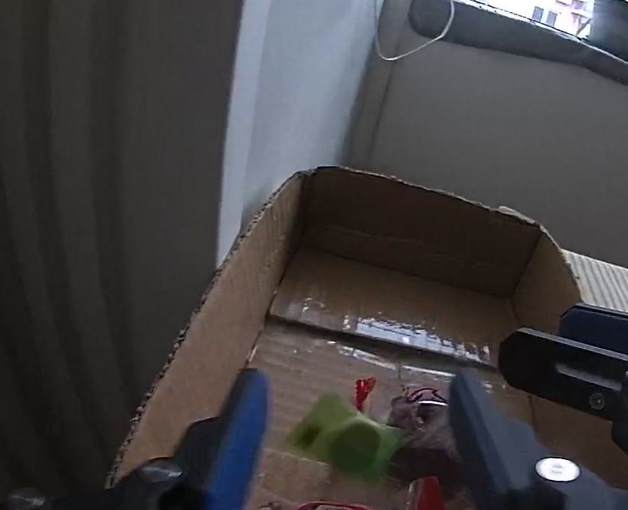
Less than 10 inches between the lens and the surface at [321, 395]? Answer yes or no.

yes

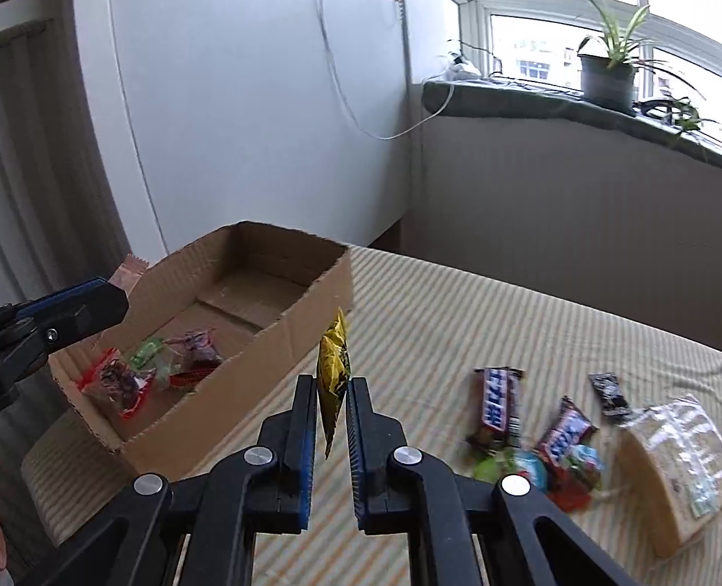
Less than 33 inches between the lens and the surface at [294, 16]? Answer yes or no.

yes

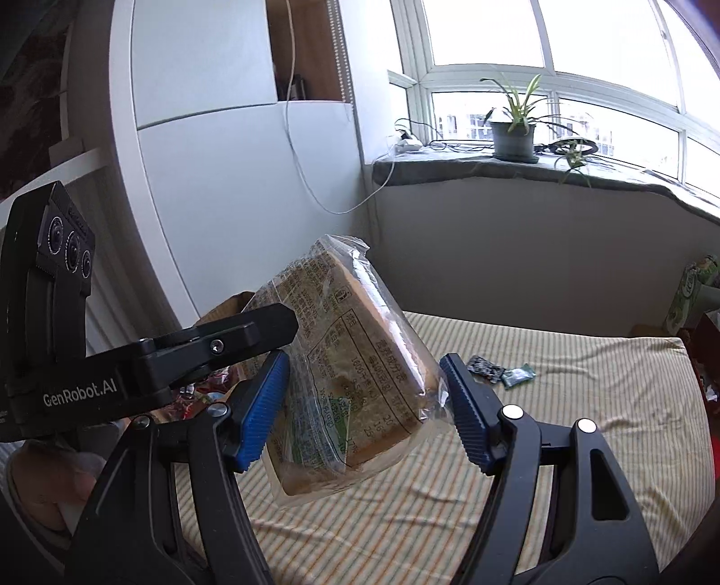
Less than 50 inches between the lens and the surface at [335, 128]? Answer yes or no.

yes

